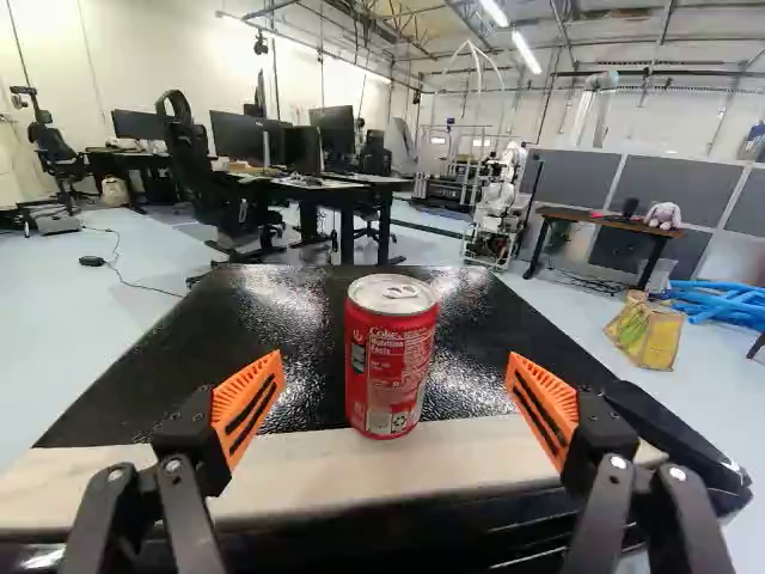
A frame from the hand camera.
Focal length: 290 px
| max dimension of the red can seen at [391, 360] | 11.2 cm. |
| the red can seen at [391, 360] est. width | 5.4 cm. |
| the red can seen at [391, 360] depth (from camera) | 16.7 cm. |
